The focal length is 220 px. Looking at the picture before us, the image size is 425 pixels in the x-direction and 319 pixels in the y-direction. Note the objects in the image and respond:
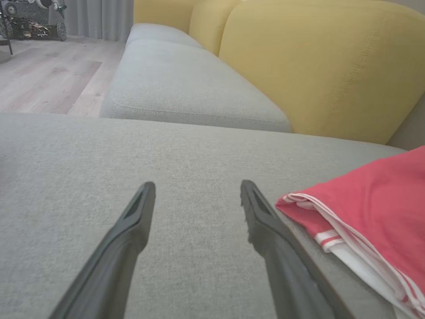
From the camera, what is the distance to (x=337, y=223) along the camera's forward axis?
0.217 m

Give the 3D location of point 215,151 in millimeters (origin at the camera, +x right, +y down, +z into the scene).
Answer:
(4, -12, 331)

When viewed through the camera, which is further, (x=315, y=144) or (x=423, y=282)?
(x=315, y=144)

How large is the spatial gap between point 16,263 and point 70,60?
7.610ft

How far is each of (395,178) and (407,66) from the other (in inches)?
19.12

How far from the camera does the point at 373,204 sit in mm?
240

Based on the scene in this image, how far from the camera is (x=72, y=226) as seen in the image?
17.7 centimetres

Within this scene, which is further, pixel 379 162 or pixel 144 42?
pixel 144 42

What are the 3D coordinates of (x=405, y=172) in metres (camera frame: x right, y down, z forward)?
(0.239, 0.017, 0.275)

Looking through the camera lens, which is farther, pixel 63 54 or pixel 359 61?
pixel 63 54

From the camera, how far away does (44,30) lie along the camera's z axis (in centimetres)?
235.8

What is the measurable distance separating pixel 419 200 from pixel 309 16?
706 mm

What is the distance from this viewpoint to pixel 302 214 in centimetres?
23.6

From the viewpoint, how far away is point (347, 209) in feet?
0.764

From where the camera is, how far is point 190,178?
0.263 m

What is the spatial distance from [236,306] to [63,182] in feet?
0.672

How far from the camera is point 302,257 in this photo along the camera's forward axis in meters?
0.065

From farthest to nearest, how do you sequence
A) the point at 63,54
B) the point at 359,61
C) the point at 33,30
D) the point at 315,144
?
the point at 33,30, the point at 63,54, the point at 359,61, the point at 315,144

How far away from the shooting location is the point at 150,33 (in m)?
1.644

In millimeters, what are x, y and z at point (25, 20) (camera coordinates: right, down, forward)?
(-2068, -1547, 2209)

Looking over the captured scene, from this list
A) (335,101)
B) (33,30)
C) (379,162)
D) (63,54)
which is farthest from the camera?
(33,30)

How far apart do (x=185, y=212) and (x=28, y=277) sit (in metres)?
0.135

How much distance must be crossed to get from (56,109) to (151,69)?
74.5 centimetres
